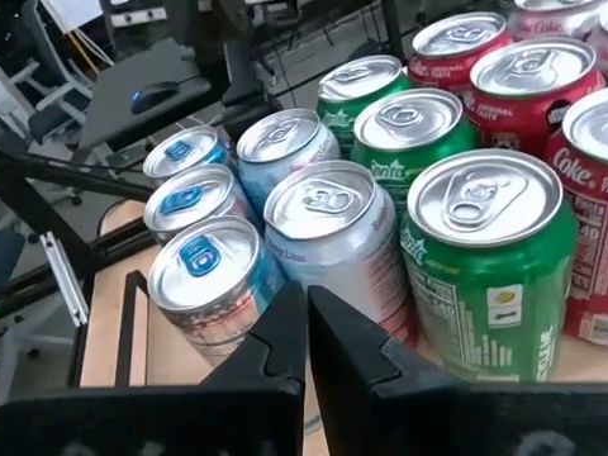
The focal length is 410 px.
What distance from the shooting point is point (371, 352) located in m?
0.069

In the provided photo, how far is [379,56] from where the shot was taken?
276mm

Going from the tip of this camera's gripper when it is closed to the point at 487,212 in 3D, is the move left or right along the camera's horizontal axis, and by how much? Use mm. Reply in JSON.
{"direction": "right", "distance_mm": 64}

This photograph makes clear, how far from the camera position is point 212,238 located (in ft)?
0.584

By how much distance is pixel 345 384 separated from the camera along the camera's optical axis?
70mm

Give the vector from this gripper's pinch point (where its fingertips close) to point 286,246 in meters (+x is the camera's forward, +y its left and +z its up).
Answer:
(0.079, 0.011, 0.010)

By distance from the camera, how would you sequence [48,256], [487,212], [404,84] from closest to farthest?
[487,212]
[404,84]
[48,256]

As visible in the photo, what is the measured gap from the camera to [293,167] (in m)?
0.233

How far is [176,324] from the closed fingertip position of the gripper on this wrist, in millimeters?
81

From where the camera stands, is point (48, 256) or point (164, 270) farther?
point (48, 256)

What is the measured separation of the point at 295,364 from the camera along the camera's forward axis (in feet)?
0.210

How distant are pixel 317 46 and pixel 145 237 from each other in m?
3.034

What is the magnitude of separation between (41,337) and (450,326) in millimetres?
2018

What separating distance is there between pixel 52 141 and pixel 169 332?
283.6 centimetres

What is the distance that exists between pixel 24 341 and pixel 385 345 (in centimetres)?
212.7

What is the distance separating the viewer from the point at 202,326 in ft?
0.528

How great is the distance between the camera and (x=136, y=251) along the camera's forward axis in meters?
0.680

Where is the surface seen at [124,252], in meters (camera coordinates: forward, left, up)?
(0.680, 0.307, -0.042)

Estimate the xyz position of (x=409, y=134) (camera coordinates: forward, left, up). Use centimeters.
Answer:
(20.5, -5.1, 4.6)

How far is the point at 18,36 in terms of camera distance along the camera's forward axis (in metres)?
2.731

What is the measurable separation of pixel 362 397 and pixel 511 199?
0.121 meters

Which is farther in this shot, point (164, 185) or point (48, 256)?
point (48, 256)

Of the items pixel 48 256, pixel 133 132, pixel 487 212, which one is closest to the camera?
pixel 487 212

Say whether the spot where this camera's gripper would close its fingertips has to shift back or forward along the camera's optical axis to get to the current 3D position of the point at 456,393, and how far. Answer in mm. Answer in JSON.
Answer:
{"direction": "back", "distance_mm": 72}

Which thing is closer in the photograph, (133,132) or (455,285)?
(455,285)

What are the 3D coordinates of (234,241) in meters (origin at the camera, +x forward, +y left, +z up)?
(0.174, 0.030, -0.006)

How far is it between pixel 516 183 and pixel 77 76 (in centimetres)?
296.5
